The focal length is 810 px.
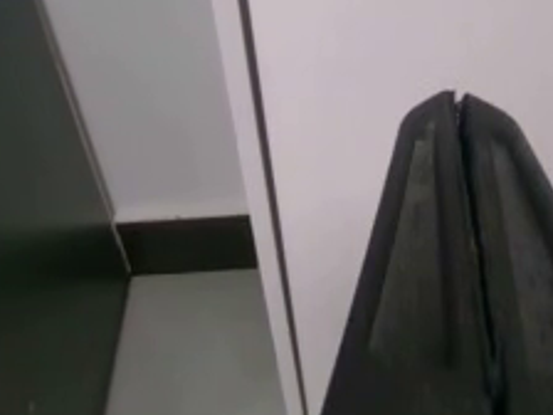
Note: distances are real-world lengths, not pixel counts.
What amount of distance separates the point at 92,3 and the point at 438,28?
0.40 meters

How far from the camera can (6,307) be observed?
0.56 m

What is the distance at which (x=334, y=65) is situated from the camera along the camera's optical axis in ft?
1.03

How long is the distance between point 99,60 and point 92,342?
237 mm

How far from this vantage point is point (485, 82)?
0.31m

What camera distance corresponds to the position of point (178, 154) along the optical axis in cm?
72.9

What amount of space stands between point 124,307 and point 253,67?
52.5cm

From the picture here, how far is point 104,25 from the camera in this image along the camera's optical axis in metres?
0.64

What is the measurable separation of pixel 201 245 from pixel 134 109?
16.3 cm

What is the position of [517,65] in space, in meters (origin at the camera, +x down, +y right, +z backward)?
(-0.056, 0.095, -0.305)

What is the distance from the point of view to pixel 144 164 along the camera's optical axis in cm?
74.0

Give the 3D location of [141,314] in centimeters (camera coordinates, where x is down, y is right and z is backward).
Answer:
(10.1, -12.4, -80.0)

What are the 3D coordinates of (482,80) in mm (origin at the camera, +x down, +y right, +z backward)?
(-51, 82, -311)

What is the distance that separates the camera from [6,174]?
0.56 meters

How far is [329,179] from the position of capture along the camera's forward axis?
1.172 feet

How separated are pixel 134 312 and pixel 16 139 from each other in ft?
0.88

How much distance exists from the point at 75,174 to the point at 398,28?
0.45 meters

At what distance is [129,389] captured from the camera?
747 millimetres
